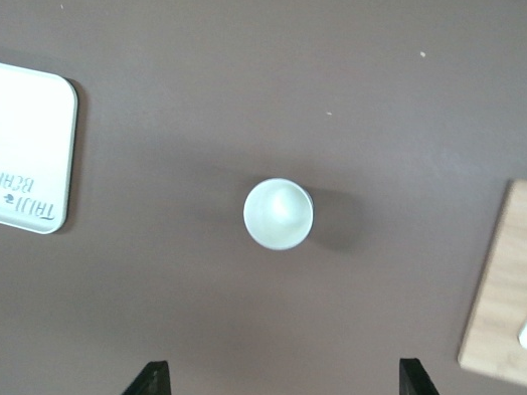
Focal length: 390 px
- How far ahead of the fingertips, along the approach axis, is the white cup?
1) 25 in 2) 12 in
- 2
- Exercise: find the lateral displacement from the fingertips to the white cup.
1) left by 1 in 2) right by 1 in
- 1
